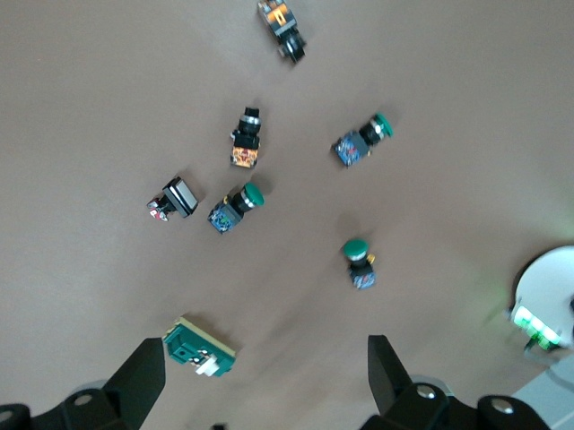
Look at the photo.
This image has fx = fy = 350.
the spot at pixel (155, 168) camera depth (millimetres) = 480
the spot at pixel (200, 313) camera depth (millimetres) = 578
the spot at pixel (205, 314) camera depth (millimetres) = 579
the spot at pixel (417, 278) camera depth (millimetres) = 592
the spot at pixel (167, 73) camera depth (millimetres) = 436
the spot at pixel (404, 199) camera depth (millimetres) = 533
